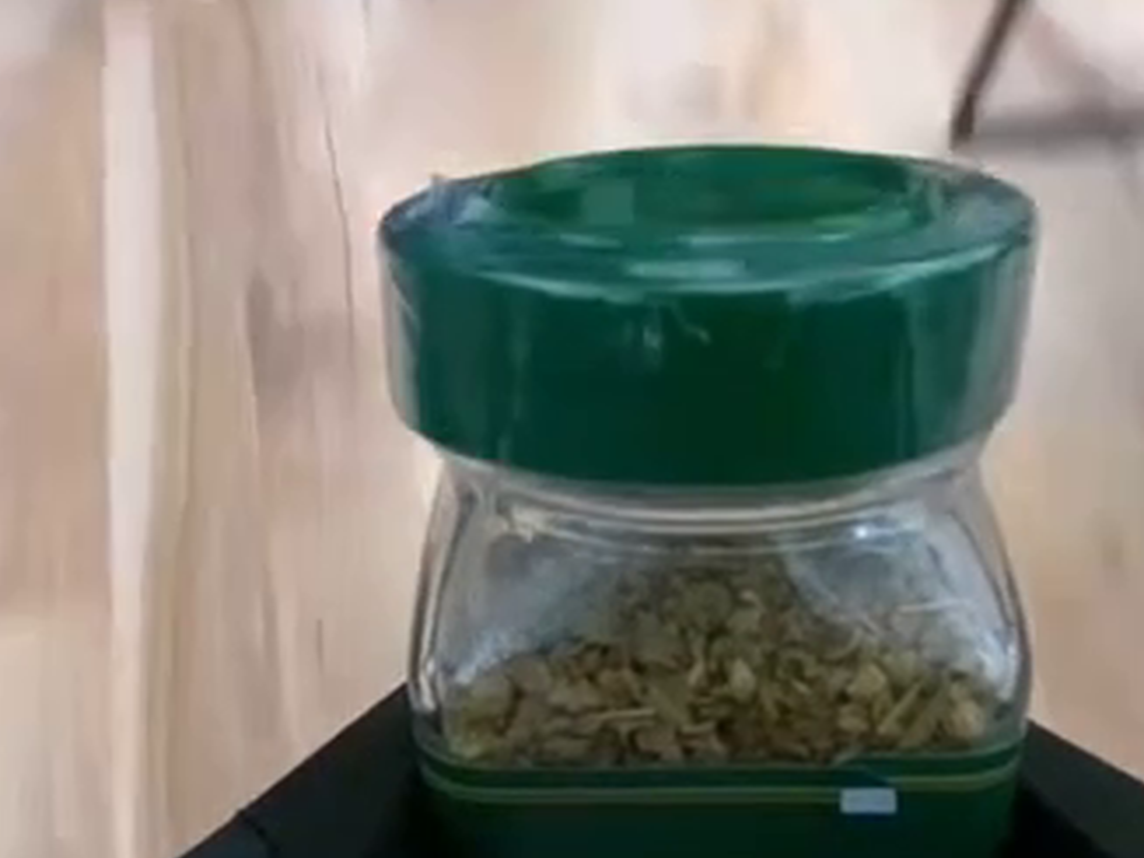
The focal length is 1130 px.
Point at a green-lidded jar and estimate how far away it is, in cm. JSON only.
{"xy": [708, 323], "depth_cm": 6.2}
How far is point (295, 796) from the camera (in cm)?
7.7
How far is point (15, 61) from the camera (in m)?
0.42
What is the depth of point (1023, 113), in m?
0.41
